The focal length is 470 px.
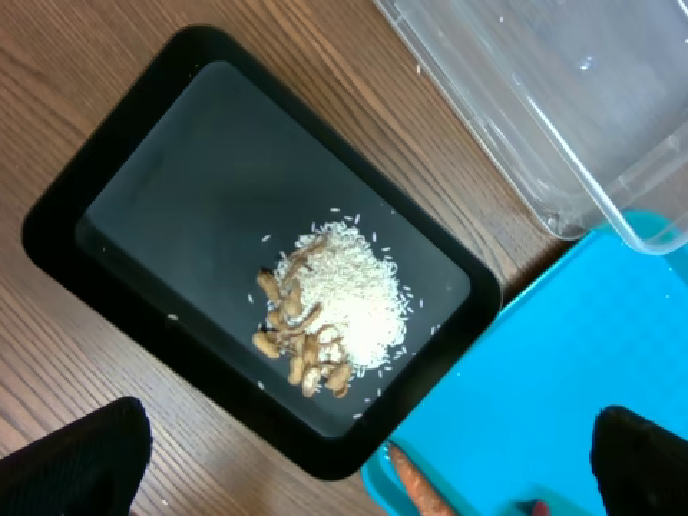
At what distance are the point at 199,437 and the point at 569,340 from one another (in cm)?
29.4

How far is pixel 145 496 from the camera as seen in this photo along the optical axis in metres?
0.364

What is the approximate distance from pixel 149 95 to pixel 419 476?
0.328 m

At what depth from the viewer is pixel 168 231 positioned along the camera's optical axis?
337 mm

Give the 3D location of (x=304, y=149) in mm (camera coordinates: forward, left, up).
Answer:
(330, 27, 76)

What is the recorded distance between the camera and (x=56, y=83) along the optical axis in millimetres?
330

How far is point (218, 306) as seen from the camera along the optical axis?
1.129ft

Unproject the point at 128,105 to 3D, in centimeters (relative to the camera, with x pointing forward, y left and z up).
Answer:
(29.3, 13.2, 9.4)

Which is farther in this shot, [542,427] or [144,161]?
[542,427]

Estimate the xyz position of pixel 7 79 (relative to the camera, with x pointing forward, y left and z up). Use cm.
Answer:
(32.9, 22.8, 12.2)

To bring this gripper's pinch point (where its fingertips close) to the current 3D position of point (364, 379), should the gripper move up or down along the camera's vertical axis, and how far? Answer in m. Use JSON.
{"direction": "down", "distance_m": 0.058}

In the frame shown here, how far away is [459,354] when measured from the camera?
31.7cm

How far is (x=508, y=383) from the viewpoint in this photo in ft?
1.165

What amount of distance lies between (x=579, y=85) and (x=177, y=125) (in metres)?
0.287

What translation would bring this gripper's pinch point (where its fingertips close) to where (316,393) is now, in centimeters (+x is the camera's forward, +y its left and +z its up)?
(25.8, 2.6, -6.8)

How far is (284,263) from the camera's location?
1.102 feet

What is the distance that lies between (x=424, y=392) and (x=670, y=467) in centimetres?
25.4

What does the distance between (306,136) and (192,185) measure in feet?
0.283

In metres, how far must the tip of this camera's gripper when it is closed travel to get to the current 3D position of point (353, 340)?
0.242

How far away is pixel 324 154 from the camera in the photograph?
1.082ft

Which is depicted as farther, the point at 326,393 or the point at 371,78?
the point at 326,393

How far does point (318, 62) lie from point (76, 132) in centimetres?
17.5

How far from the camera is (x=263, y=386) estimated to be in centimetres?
35.2

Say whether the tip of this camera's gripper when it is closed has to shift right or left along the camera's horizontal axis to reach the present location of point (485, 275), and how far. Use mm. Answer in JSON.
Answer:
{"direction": "right", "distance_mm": 94}
